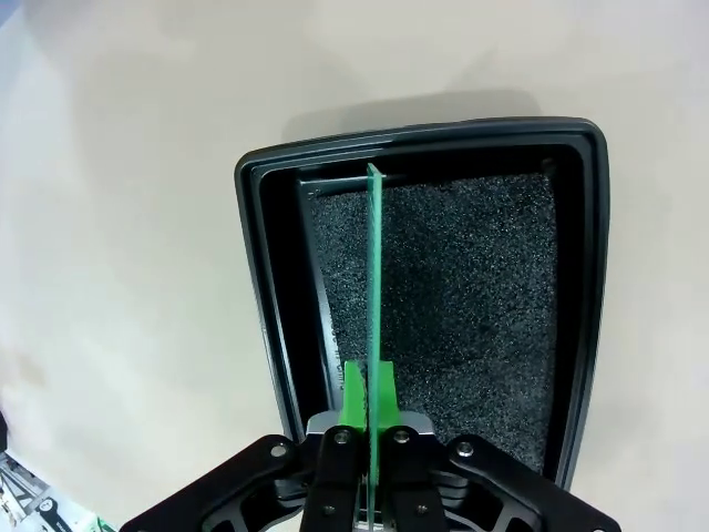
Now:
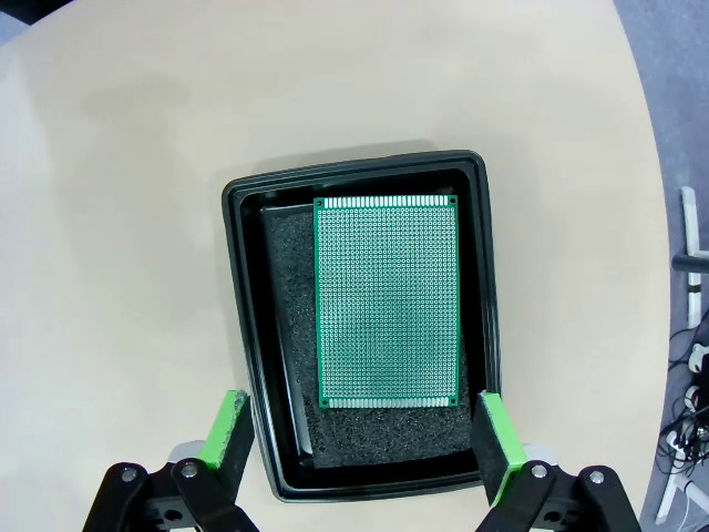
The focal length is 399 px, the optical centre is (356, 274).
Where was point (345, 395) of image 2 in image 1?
hidden
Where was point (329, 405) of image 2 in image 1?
hidden
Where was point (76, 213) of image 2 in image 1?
[98, 185]
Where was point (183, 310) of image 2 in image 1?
[215, 299]
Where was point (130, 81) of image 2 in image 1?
[141, 29]
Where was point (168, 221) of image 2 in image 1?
[193, 194]
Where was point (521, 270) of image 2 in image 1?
[633, 280]
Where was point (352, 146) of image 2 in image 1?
[420, 99]
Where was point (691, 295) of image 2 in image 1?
out of view
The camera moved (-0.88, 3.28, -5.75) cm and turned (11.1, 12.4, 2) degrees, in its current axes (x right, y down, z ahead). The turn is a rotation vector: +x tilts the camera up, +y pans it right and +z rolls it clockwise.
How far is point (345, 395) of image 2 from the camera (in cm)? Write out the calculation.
Same point in image 1: hidden, so can't triangulate
Depth ≈ 22.4 cm
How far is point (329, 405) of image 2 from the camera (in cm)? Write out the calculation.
Same point in image 1: hidden, so can't triangulate
Depth ≈ 22.5 cm
